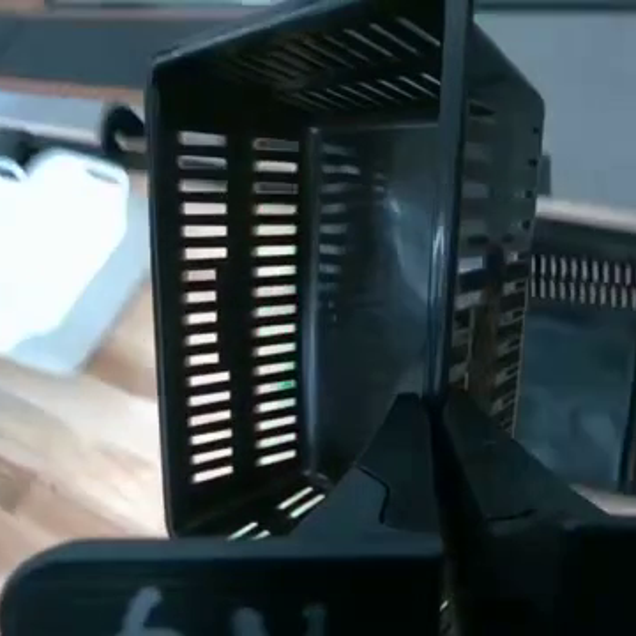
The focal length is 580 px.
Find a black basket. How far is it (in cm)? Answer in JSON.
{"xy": [345, 115], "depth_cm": 18.6}
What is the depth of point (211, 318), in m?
0.186
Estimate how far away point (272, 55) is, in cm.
15.3
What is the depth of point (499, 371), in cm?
15.6
